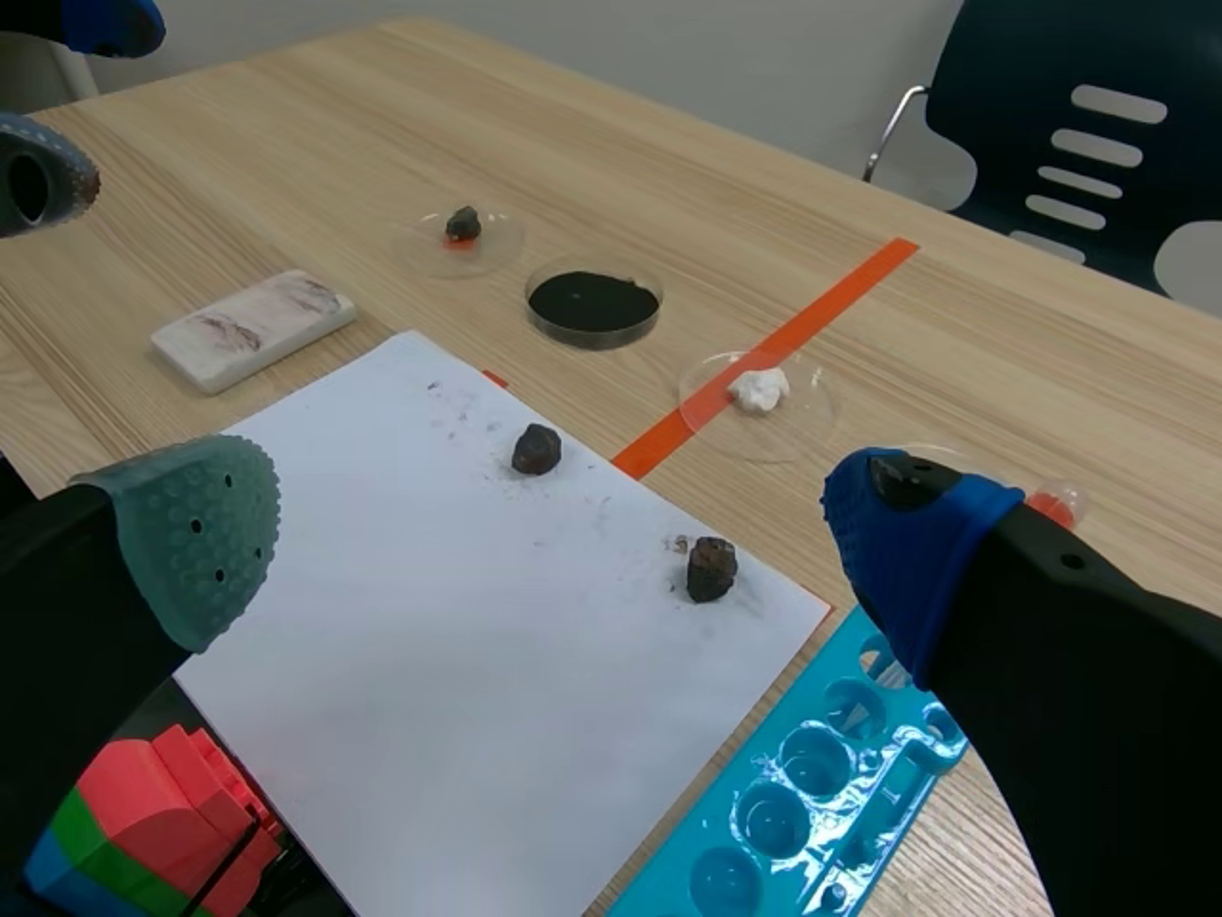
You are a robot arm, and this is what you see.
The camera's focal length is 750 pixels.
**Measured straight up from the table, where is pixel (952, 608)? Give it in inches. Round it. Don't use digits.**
Eight inches

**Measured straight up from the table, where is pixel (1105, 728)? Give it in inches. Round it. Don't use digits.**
Nine inches

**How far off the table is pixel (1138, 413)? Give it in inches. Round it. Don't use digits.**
Zero inches

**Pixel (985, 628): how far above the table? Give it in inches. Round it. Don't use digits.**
Eight inches

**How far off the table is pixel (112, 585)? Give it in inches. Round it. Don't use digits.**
Nine inches

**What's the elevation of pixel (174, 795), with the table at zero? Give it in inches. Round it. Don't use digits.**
Two inches

